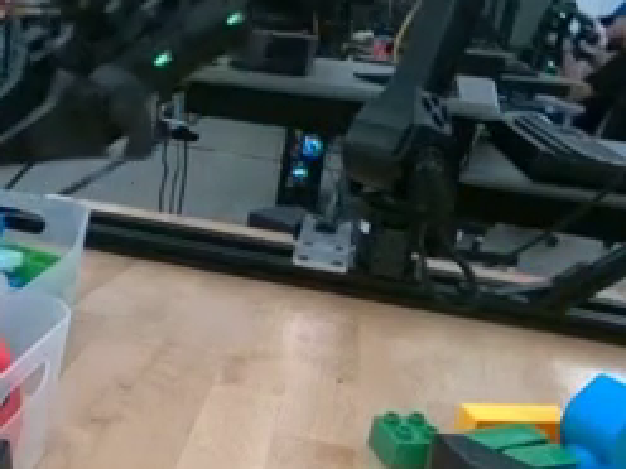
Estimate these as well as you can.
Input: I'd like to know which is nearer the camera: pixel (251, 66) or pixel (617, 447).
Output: Pixel (617, 447).
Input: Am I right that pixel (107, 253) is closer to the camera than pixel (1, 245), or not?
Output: No.
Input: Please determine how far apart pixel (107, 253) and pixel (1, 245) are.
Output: 9.9 inches.
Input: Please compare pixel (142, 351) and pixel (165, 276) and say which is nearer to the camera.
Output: Pixel (142, 351).
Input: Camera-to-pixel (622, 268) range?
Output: 30.7 inches.
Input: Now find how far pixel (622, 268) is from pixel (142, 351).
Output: 17.2 inches.
